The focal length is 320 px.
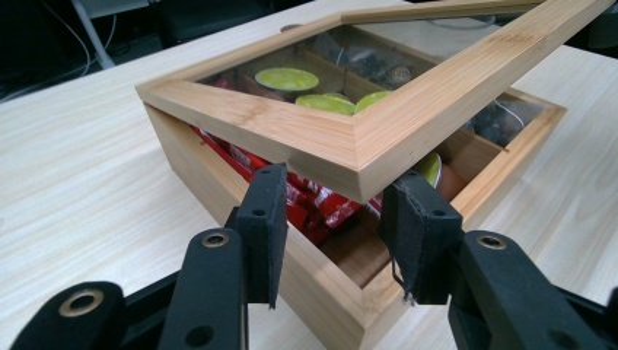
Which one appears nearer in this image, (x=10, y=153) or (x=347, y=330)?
(x=347, y=330)

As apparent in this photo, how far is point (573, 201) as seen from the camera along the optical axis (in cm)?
26.5

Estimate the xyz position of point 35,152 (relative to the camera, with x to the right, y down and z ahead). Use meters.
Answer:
(-0.279, -0.023, 0.320)

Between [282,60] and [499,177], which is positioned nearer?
[499,177]

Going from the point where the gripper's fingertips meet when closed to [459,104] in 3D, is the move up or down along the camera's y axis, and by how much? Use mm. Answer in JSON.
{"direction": "up", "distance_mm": 33}

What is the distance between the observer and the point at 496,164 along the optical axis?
0.630ft

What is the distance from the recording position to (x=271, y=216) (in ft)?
0.249

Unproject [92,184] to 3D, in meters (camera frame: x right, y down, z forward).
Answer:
(-0.198, 0.008, 0.288)

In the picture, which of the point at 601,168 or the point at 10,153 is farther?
the point at 10,153

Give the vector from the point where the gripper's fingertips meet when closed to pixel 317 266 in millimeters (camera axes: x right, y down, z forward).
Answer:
(-6, 35, 34)

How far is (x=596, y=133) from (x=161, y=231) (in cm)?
43.4

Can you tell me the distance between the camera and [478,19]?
26.0cm

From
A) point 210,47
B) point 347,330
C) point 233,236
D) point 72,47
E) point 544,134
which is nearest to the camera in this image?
point 233,236

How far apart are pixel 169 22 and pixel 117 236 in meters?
1.111

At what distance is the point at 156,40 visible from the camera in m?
2.058

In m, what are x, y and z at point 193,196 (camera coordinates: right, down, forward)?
(-0.102, 0.018, 0.277)

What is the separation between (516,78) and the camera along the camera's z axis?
15.7 centimetres

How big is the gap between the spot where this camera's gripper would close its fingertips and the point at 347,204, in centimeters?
6.1

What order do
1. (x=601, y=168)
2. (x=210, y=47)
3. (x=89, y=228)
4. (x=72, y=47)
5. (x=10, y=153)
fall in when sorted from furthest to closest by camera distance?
(x=72, y=47)
(x=210, y=47)
(x=10, y=153)
(x=601, y=168)
(x=89, y=228)

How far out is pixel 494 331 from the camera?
5.3 centimetres

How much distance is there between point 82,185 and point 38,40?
1.656 meters

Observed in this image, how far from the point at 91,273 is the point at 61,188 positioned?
106 mm

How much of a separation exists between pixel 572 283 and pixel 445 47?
19.2cm

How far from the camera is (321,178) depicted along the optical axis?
0.102 meters

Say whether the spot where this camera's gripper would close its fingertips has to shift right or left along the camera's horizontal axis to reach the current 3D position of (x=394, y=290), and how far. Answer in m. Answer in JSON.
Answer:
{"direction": "right", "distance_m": 0.028}

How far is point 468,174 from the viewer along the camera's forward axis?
0.225 meters

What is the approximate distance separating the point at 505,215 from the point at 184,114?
256mm
